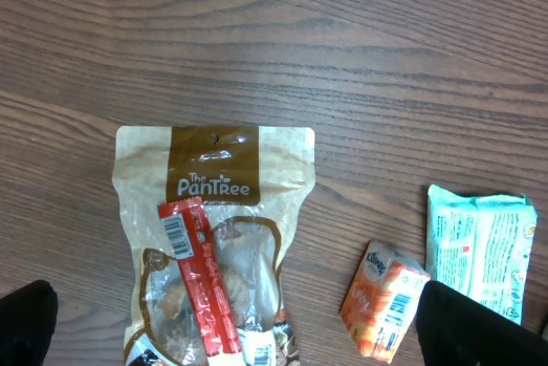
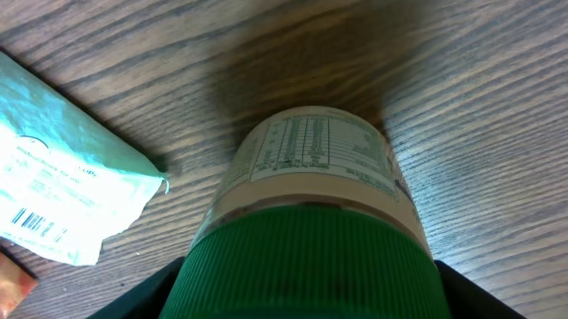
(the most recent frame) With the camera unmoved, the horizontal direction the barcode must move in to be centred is right.
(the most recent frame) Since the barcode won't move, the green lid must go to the left in the image to meet it.
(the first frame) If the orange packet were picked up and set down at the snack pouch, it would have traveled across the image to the right.
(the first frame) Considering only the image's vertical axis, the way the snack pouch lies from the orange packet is up.
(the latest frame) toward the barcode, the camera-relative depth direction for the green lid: farther
